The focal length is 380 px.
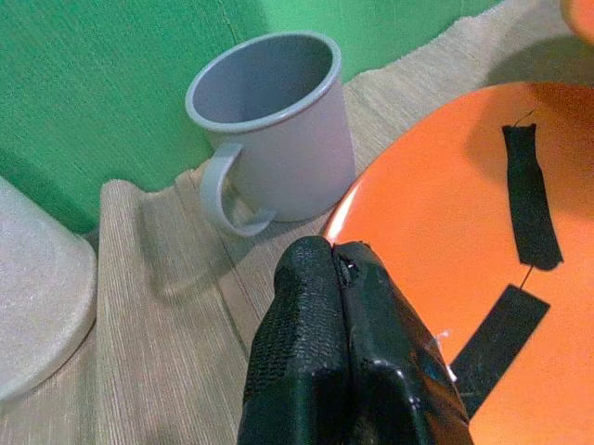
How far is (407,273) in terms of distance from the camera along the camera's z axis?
0.598 feet

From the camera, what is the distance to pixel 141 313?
21.1 cm

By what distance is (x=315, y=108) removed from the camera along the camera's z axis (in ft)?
0.593

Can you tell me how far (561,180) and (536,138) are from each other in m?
0.030

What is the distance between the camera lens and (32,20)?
0.198 metres

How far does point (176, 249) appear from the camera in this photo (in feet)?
0.778

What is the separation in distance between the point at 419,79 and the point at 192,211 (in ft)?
0.639

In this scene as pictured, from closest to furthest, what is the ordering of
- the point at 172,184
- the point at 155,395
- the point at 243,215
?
the point at 155,395 < the point at 243,215 < the point at 172,184

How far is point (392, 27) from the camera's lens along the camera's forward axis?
285 millimetres

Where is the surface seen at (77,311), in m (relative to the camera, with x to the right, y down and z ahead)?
(-0.130, 0.052, 0.219)

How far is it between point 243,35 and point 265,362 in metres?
0.237

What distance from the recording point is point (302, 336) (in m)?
0.061

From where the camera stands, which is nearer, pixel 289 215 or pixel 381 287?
pixel 381 287

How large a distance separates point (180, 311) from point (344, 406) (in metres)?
0.168

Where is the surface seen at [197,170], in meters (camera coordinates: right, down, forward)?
(-0.078, -0.040, 0.284)

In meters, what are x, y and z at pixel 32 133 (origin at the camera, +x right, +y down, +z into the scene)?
(-0.165, -0.056, 0.230)

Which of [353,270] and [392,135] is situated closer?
[353,270]

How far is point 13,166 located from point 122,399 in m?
0.165

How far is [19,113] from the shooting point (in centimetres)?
22.2

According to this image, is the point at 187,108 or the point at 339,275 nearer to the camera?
the point at 339,275

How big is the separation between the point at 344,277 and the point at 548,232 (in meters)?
0.146

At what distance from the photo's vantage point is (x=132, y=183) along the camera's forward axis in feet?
0.899

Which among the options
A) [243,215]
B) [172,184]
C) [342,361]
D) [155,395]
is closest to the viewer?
[342,361]
